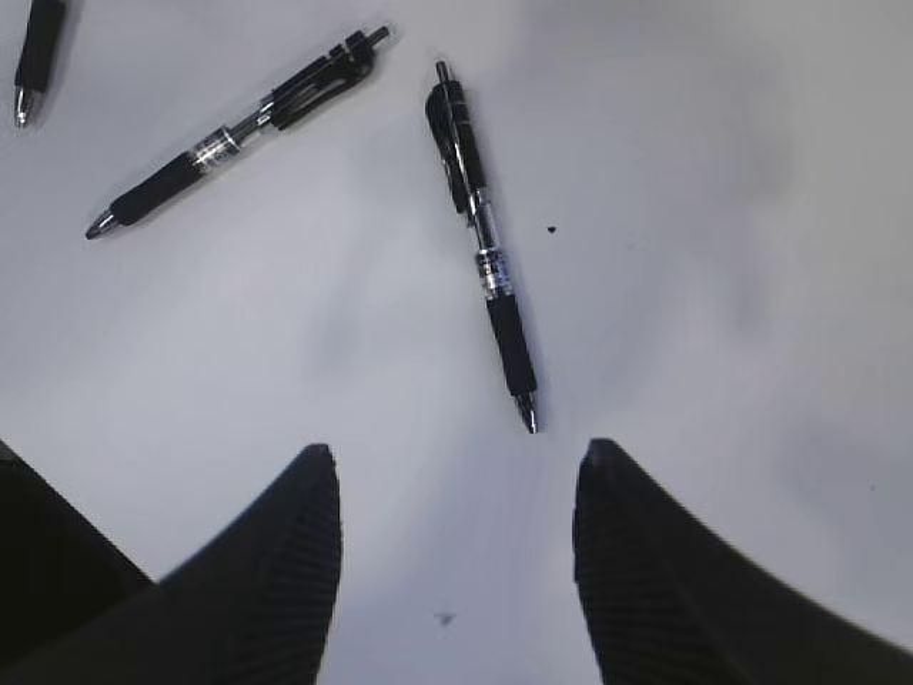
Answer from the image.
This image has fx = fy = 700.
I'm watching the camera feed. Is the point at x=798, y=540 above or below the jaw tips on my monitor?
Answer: below
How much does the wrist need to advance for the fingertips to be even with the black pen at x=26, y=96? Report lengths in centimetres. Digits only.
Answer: 20.5
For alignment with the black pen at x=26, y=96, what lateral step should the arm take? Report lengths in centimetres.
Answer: left by 17.0
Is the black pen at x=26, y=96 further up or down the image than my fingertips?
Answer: up
